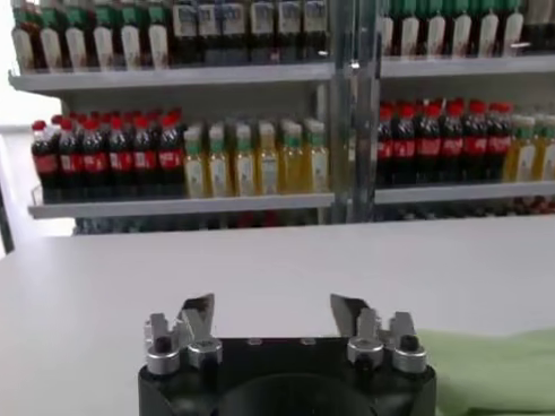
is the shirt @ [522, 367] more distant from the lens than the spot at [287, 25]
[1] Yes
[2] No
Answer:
[2]
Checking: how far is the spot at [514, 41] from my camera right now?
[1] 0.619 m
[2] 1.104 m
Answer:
[2]
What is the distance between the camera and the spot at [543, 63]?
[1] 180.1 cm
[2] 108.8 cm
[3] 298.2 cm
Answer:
[2]
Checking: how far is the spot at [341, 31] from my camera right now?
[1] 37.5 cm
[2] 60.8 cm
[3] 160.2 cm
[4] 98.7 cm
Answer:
[4]
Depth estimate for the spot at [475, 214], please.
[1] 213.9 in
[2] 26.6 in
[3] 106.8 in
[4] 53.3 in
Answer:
[4]
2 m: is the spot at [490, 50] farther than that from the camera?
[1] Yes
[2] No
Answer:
[2]
